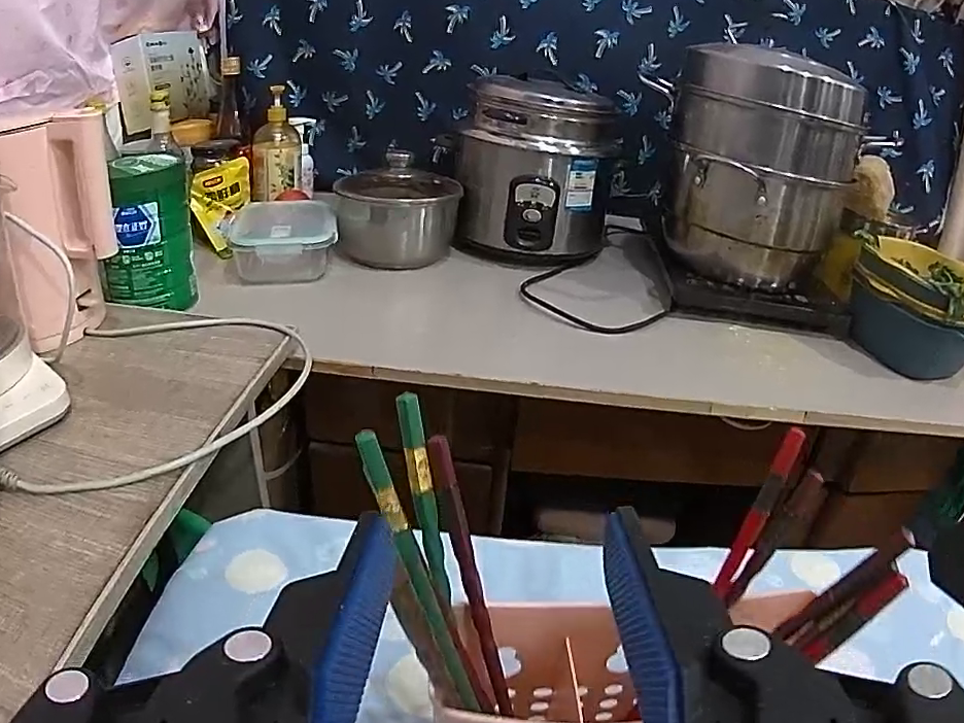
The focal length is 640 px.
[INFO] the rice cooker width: 9.0 inches
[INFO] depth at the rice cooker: 33.2 inches
